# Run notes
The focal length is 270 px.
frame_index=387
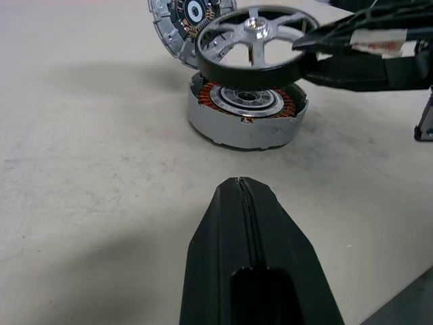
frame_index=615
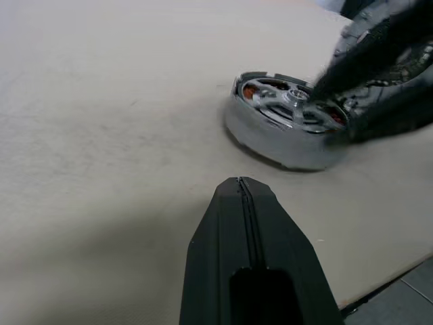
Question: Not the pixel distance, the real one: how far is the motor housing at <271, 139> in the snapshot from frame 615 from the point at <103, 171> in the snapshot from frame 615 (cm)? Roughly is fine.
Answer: 10 centimeters

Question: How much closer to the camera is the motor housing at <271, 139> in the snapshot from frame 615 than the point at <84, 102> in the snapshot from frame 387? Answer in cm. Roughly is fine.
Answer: 5 centimeters

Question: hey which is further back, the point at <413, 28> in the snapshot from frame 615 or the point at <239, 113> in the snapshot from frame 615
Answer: the point at <239, 113> in the snapshot from frame 615

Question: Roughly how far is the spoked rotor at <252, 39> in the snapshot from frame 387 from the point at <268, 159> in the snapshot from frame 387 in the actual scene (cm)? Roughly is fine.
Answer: 8 centimeters

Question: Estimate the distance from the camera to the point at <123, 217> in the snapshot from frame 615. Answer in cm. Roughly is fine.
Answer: 13 centimeters

